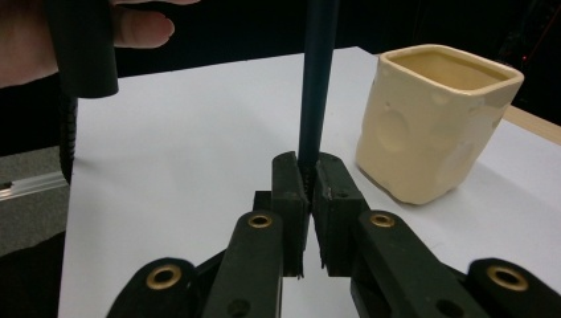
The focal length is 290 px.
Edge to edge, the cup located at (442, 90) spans 10 centimetres.
